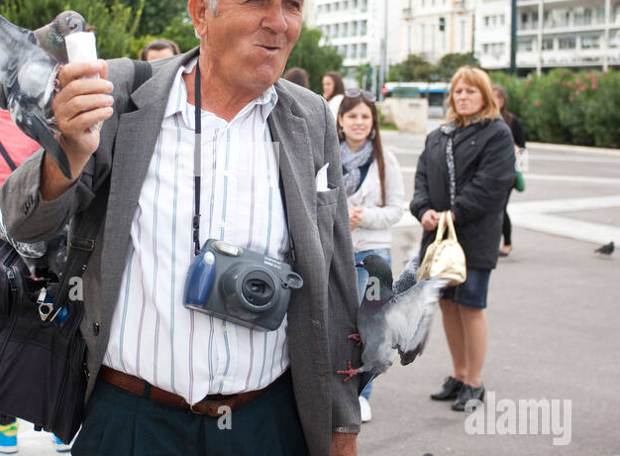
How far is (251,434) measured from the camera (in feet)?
6.92

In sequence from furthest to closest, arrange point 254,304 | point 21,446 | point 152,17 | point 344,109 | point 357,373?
1. point 152,17
2. point 344,109
3. point 21,446
4. point 357,373
5. point 254,304

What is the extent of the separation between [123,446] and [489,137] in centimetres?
456

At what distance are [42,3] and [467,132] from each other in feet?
57.2

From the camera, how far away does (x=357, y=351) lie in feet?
7.79

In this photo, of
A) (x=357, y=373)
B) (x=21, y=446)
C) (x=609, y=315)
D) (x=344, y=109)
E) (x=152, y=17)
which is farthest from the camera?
(x=152, y=17)

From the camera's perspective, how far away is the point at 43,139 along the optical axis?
1778 mm

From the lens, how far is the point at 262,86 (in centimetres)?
214

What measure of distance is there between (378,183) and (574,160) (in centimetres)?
2432

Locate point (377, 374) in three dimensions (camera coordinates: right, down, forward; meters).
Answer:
(0.17, 0.38, 2.38)

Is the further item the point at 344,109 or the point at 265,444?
the point at 344,109

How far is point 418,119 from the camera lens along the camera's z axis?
40.3m

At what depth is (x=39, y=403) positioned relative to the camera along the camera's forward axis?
209 centimetres

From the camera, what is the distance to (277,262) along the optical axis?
208 cm

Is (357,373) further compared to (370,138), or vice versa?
(370,138)

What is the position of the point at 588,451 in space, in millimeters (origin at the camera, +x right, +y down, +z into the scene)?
(1624, 1309, 5539)

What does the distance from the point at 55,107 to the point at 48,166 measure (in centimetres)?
16

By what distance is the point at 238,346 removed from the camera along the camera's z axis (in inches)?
82.1

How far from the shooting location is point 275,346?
7.15ft

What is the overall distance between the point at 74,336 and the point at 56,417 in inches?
7.6

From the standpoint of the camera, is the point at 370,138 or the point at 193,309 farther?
the point at 370,138

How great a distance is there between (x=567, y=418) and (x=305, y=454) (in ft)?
13.7

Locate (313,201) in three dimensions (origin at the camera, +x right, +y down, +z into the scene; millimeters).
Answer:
(6, -65, 2256)
